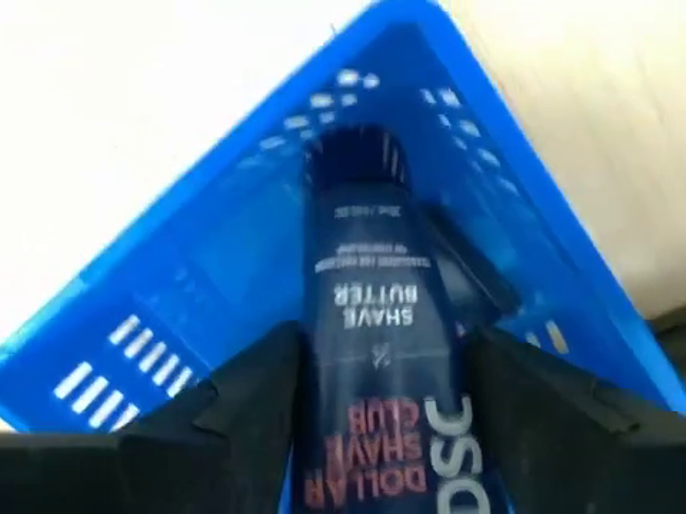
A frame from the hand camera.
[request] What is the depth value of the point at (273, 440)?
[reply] 3.2 inches.
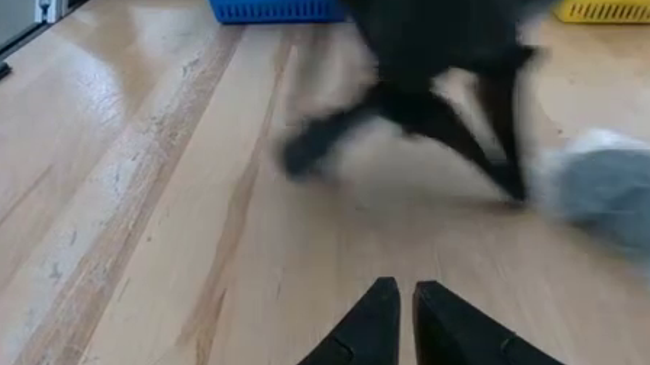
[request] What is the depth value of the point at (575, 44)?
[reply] 16.8 inches.
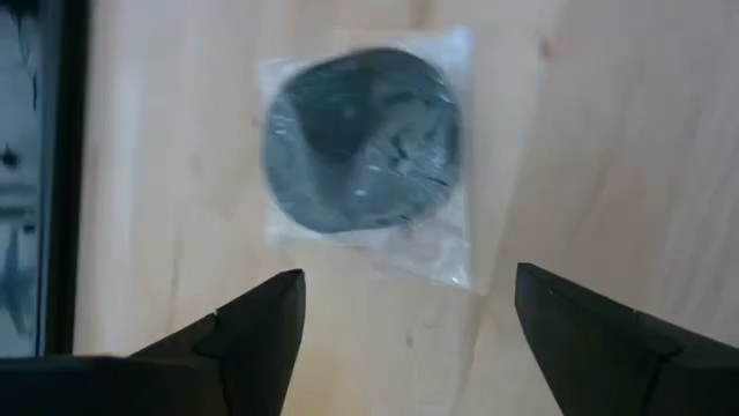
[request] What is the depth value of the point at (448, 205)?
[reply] 5.9 inches.
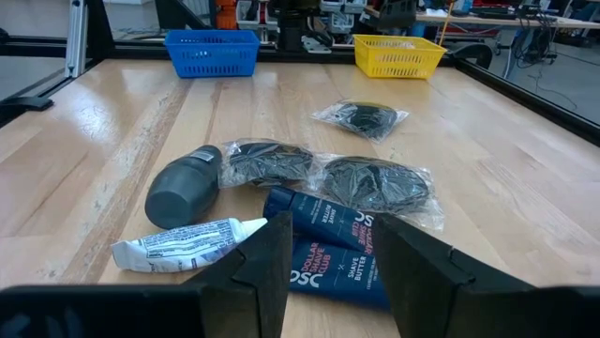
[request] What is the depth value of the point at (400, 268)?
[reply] 3.2 inches.
